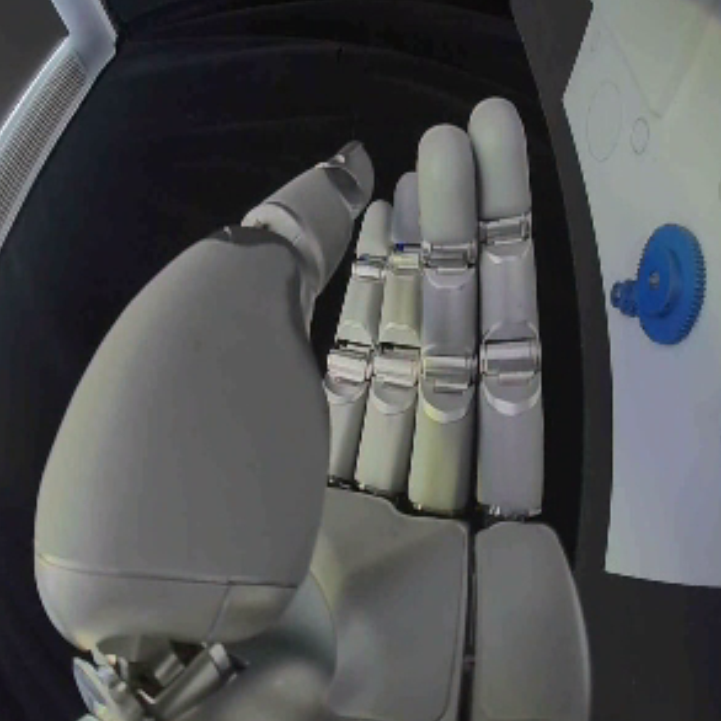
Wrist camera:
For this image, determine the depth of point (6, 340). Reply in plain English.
About 25 inches from the camera.

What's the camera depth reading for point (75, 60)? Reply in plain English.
Approximately 29 inches.

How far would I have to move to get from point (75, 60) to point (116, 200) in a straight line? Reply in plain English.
It's about 29 inches.

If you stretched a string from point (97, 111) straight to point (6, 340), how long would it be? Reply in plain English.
Looks like 28 inches.

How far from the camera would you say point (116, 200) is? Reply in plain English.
About 26 inches from the camera.

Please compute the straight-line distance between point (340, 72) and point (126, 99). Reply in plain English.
28 inches or so.

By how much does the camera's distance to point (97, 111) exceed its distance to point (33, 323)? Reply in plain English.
About 5 inches.

